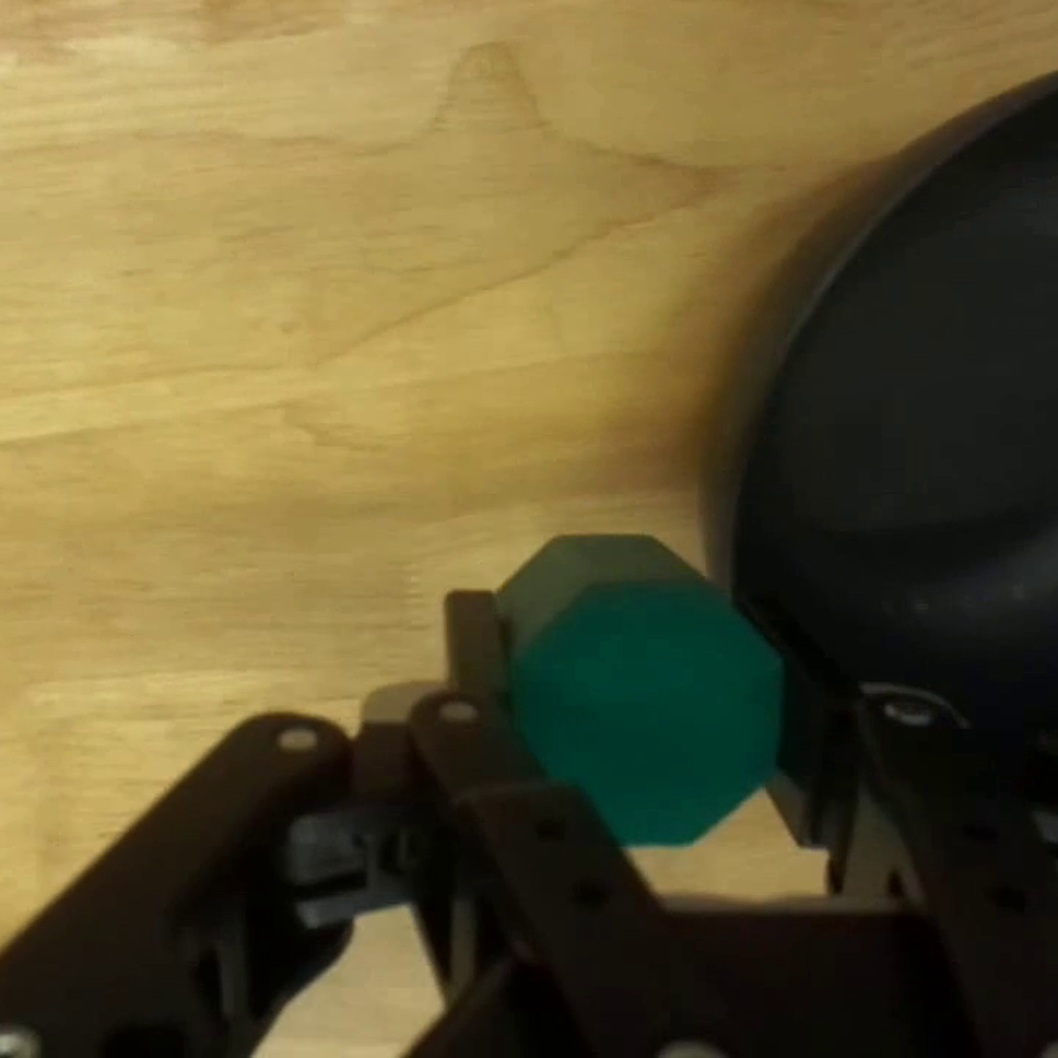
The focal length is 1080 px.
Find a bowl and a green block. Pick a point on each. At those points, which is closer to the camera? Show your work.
Bowl: at (955, 384), depth ≈ 27.0 cm
Green block: at (647, 711), depth ≈ 14.9 cm
Depths: 14.9 < 27.0
Answer: green block
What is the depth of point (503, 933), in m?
0.093
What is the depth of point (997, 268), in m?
0.256
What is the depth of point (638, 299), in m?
0.255
